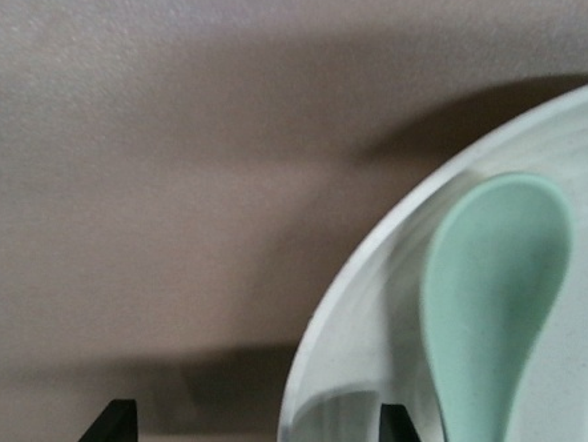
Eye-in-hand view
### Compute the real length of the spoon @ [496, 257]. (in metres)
About 0.072 m

